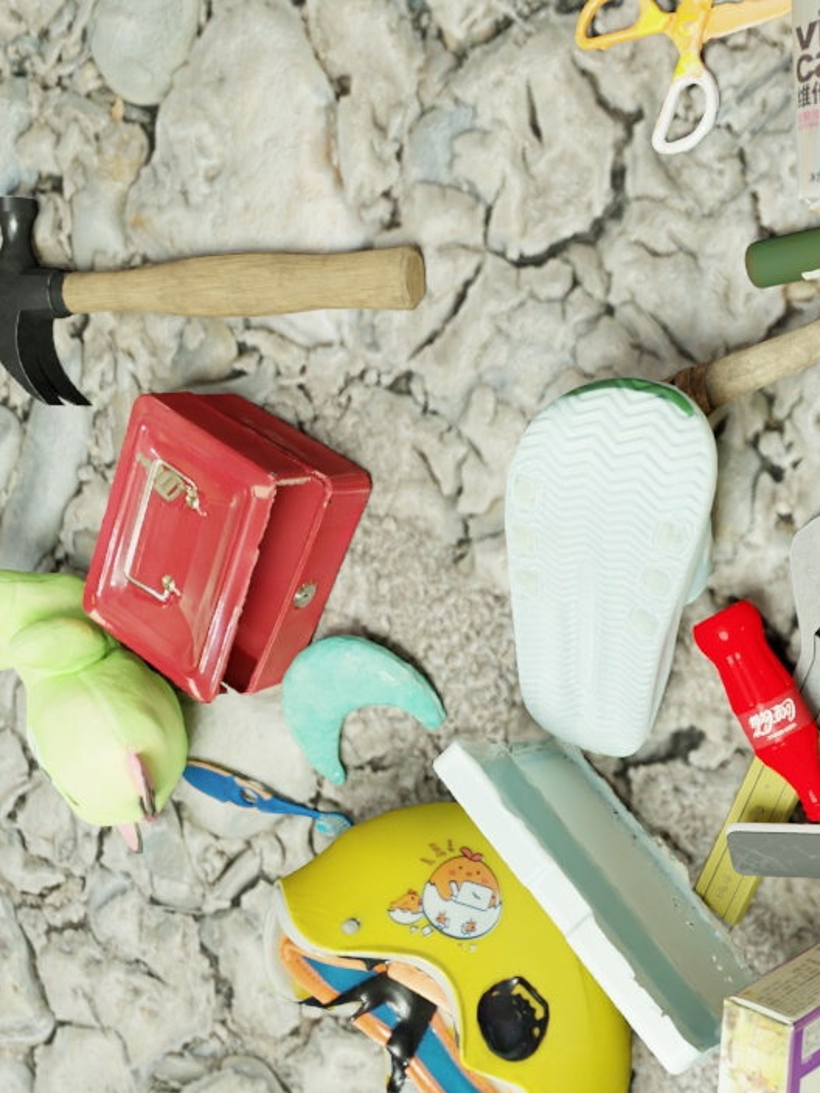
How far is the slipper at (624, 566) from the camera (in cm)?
74.9
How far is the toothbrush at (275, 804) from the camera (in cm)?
91.7
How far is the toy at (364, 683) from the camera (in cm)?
87.3
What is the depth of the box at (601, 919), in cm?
74.6
